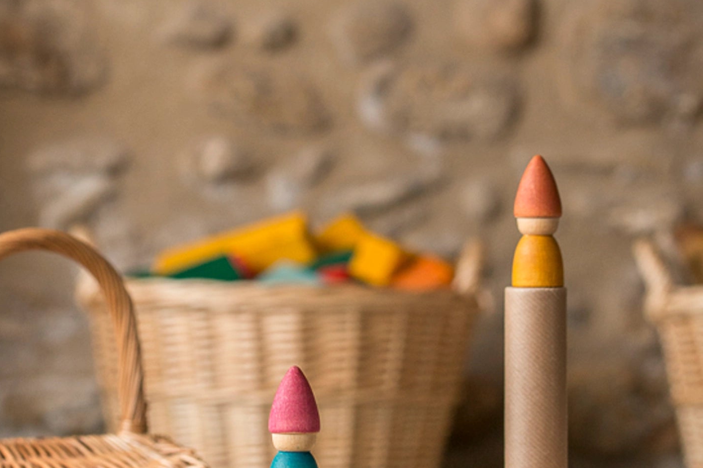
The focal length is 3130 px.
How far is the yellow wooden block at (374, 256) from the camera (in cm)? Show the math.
Edge pixels: (354, 244), (400, 267)
Real span ≈ 3.4 cm
Span in the image = √((400 - 354)² + (267 - 244)²) = 51 px
Distance from the camera = focal length · real span / span in the image = 3130 · 3.4 / 51 = 208.7 cm
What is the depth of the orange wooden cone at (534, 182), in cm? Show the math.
Edge pixels: (538, 154), (538, 217)
Real span ≈ 3.0 cm
Span in the image = 217 - 154 = 63 px
Distance from the camera = focal length · real span / span in the image = 3130 · 3.0 / 63 = 149.0 cm
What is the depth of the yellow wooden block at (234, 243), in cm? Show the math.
Edge pixels: (153, 268), (312, 236)
Real span ≈ 11.4 cm
Span in the image = √((312 - 153)² + (268 - 236)²) = 162 px
Distance from the camera = focal length · real span / span in the image = 3130 · 11.4 / 162 = 220.3 cm
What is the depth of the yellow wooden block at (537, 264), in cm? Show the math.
Edge pixels: (537, 234), (537, 287)
Real span ≈ 2.5 cm
Span in the image = 287 - 234 = 53 px
Distance from the camera = focal length · real span / span in the image = 3130 · 2.5 / 53 = 147.6 cm
